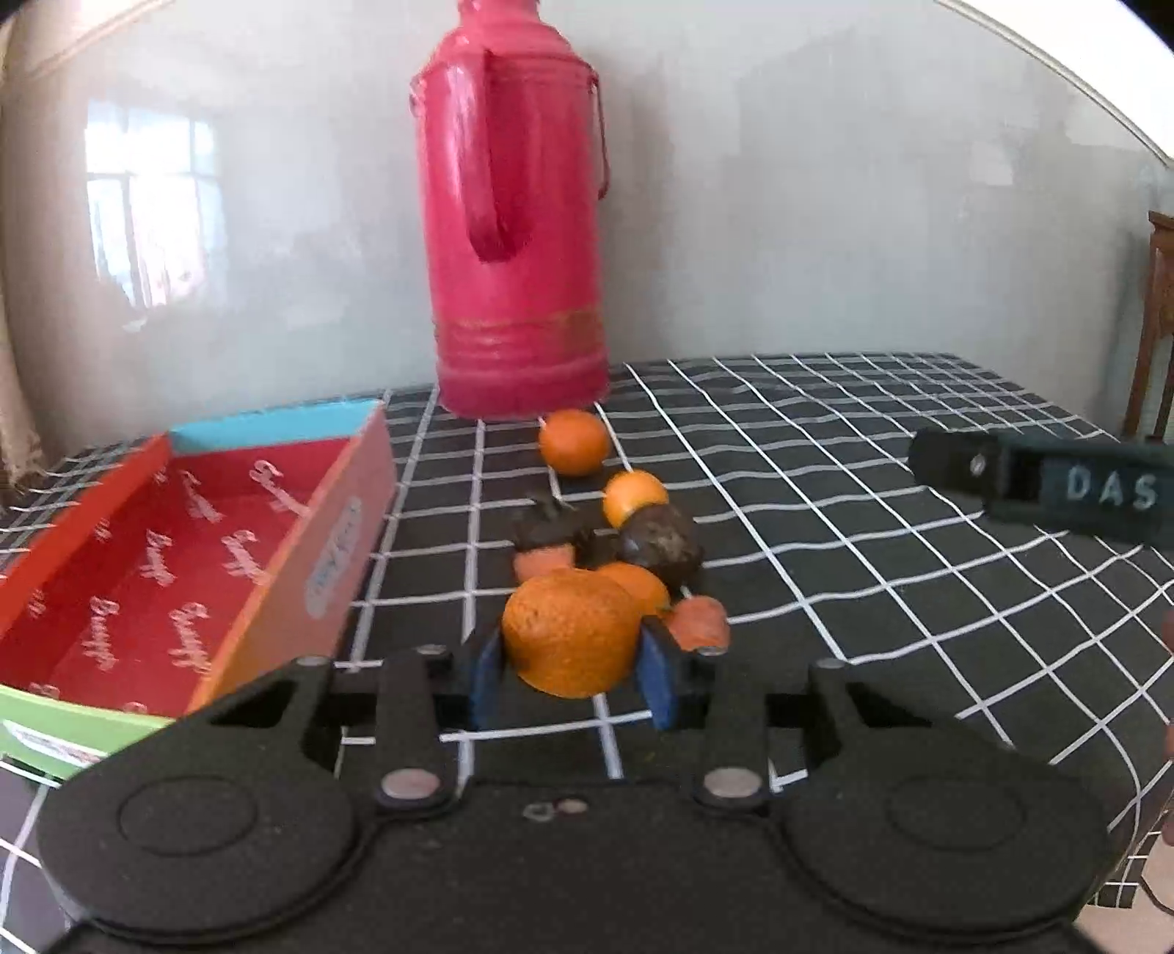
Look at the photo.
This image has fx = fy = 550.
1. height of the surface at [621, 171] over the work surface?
0.195 meters
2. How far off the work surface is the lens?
0.152 meters
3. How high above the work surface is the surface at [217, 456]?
0.037 meters
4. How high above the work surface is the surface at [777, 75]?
0.324 meters
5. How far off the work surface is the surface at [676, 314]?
0.044 meters
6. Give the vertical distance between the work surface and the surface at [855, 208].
0.174 meters
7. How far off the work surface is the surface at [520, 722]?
0.000 meters
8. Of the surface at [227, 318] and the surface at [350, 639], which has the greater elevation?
the surface at [227, 318]
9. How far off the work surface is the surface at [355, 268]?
0.124 meters
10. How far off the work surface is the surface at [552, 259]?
0.119 meters
